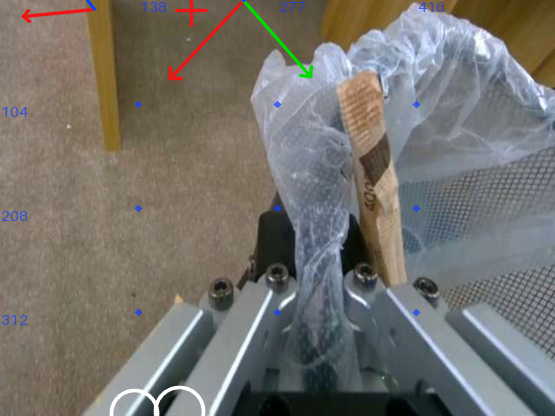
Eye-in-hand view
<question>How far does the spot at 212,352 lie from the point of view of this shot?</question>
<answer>roughly 6.9 cm</answer>
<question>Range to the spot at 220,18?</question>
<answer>roughly 82.4 cm</answer>
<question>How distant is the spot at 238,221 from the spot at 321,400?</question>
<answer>roughly 47.0 cm</answer>
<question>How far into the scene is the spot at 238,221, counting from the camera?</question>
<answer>roughly 52.6 cm</answer>
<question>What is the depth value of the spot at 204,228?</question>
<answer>roughly 49.5 cm</answer>
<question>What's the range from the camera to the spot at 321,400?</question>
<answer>roughly 6.3 cm</answer>
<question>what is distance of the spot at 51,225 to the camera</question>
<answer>roughly 41.7 cm</answer>
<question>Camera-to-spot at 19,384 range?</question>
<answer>roughly 33.3 cm</answer>
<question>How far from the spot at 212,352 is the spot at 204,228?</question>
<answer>roughly 44.0 cm</answer>
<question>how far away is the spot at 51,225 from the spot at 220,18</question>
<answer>roughly 62.5 cm</answer>
